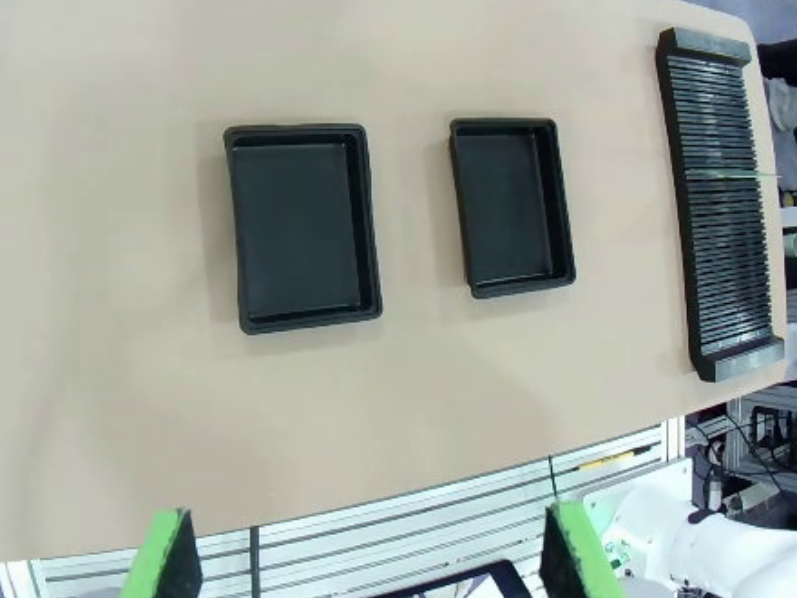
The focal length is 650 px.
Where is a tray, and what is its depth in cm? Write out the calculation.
Position in the image: (307, 258)
Opposite edges: (236, 231), (371, 220)
Size in the image = sqrt((371 - 236)**2 + (231 - 220)**2) = 135 px
True size ~ 13.1 cm
Depth = focal length * true size / size in the image = 650 * 13.1 / 135 = 63.1 cm
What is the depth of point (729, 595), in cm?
72.9
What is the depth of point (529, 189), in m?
0.718
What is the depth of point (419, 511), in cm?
84.4
